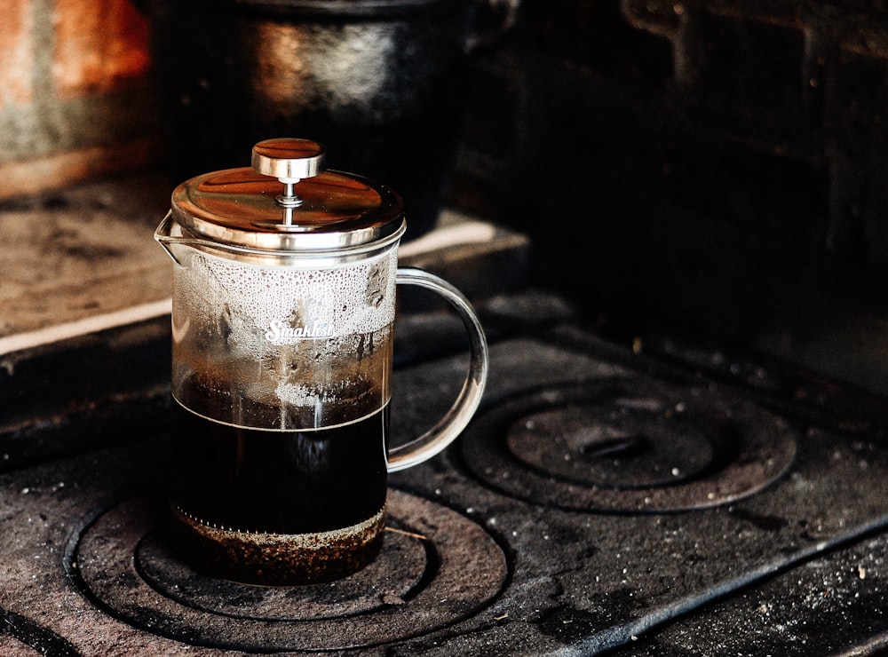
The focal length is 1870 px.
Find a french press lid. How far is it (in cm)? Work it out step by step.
Position in the image: (289, 204)
Endpoints: (173, 197), (402, 209)
Span in pixels = sqrt((402 - 173)^2 + (209 - 197)^2) = 229 px
Real span ≈ 10.2 cm
Distance = focal length * real span / span in pixels = 1870 * 10.2 / 229 = 83.3 cm
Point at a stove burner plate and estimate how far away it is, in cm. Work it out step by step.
Position in the image: (628, 446)
Endpoints: (460, 446), (796, 448)
Span in pixels = sqrt((796 - 460)^2 + (448 - 446)^2) = 336 px
Real span ≈ 19.0 cm
Distance = focal length * real span / span in pixels = 1870 * 19.0 / 336 = 105.7 cm
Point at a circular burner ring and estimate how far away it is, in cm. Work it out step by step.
Position in the image: (294, 617)
Endpoints: (77, 581), (507, 578)
Span in pixels = sqrt((507 - 77)^2 + (581 - 578)^2) = 430 px
Real span ≈ 20.4 cm
Distance = focal length * real span / span in pixels = 1870 * 20.4 / 430 = 88.7 cm
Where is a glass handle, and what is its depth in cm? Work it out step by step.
Position in the image: (470, 383)
Endpoints: (434, 455), (457, 289)
Span in pixels = sqrt((457 - 434)^2 + (455 - 289)^2) = 168 px
Real span ≈ 8.2 cm
Distance = focal length * real span / span in pixels = 1870 * 8.2 / 168 = 91.3 cm
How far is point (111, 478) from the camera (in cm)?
99.1
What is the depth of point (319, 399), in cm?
84.9
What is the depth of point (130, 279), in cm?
112.8
